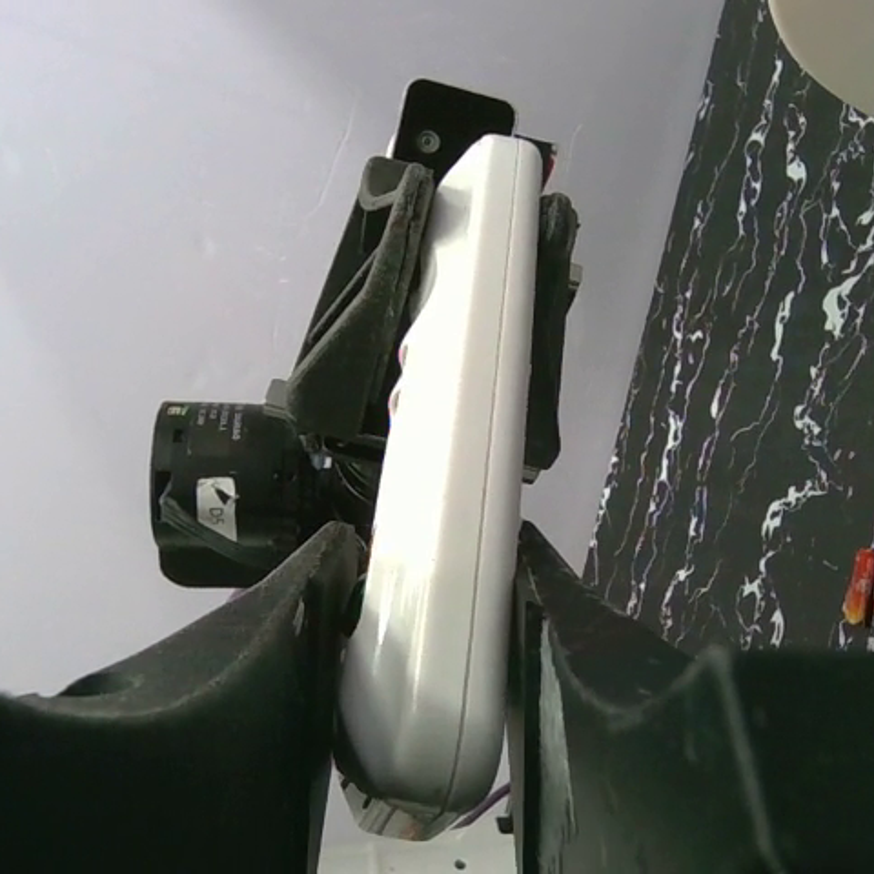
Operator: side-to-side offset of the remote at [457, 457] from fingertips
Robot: 0.7 centimeters right
